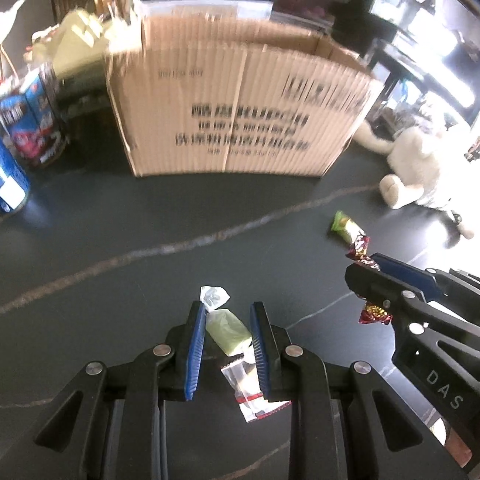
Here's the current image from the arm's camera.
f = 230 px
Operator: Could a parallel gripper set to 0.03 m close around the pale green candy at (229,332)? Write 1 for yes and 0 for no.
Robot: 1
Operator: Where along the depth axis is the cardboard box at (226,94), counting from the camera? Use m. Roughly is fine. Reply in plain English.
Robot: I'd say 0.15 m.
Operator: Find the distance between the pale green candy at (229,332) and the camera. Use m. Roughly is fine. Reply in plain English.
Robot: 0.12 m from the camera.
